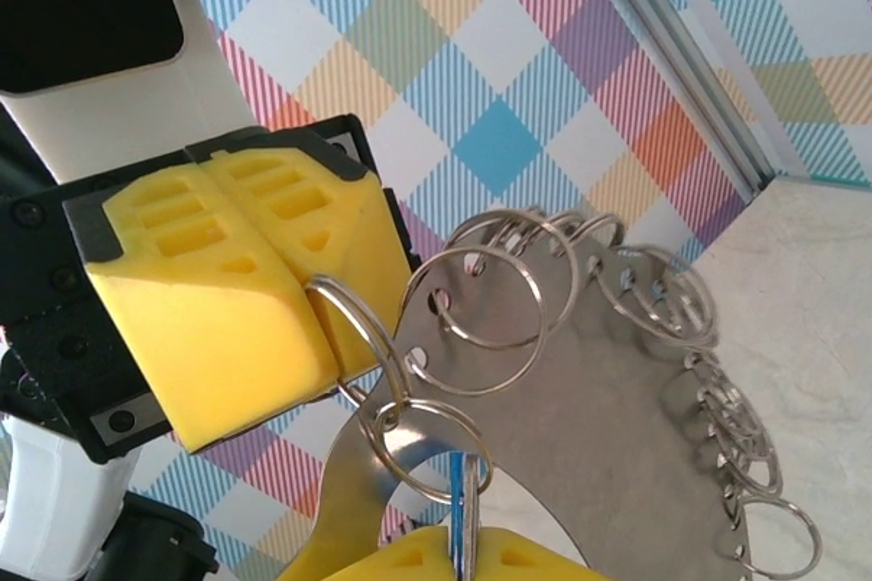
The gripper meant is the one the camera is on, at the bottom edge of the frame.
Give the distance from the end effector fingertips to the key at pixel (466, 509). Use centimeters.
1.7cm

